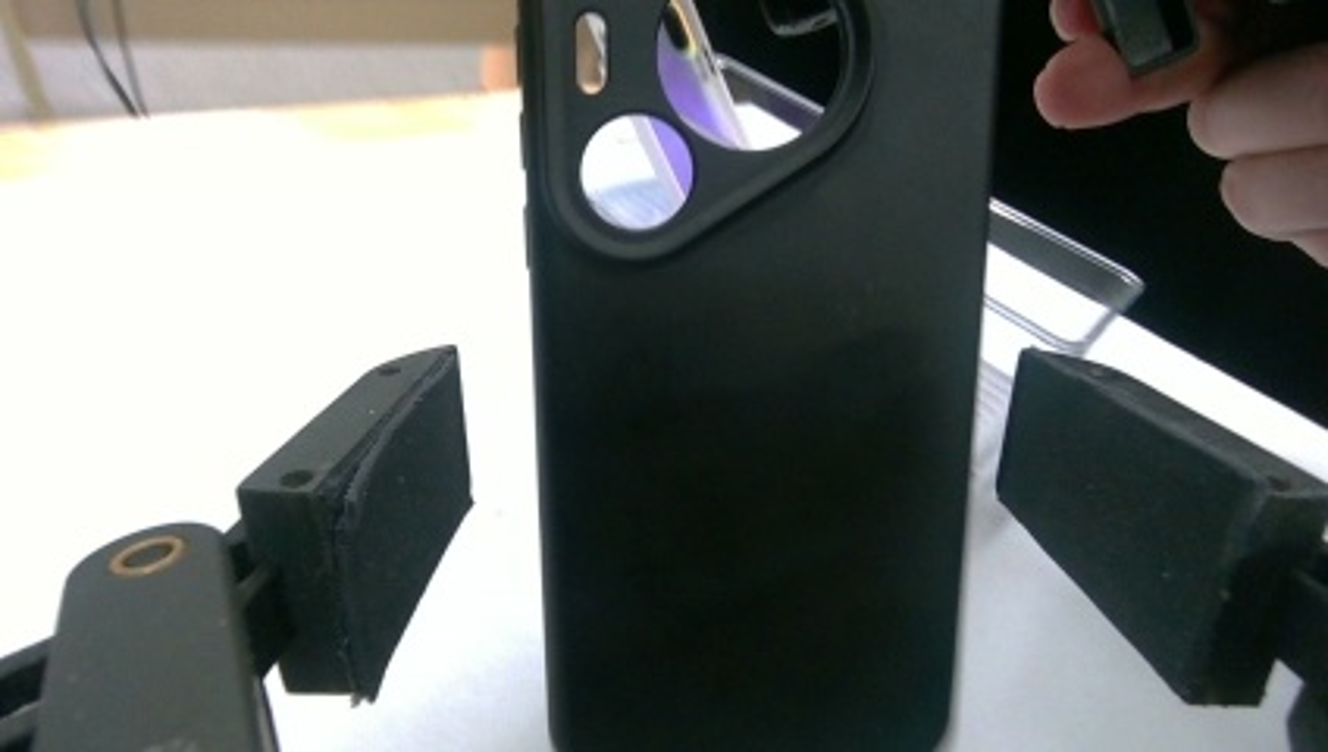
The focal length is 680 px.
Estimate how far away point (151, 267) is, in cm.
26.8
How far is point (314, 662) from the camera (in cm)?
6.9
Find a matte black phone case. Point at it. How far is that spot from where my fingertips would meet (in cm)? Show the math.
Where the fingertips would meet: at (725, 388), depth ≈ 11.2 cm
Matte black phone case: at (759, 330), depth ≈ 11.1 cm
Forward = object depth - fingertip depth = 11.1 - 11.2 = -0.1 cm
Right of the fingertips ≈ 0.6 cm
Down from the fingertips ≈ -0.9 cm
Total distance = √(forward² + right² + down²) = √((-0.1)² + 0.6² + (-0.9)²) = 1.1 cm
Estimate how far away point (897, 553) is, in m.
0.12
